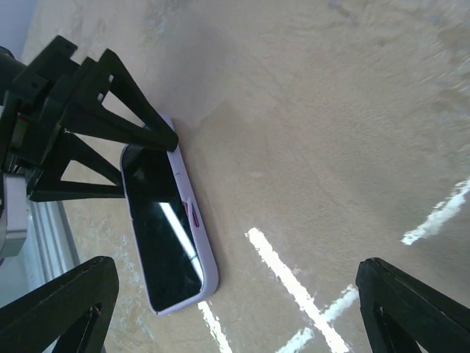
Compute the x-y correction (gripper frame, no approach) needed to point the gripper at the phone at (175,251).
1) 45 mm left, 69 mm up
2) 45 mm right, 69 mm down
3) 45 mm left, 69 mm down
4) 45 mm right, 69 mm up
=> 3
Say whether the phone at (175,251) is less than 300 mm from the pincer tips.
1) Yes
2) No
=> 1
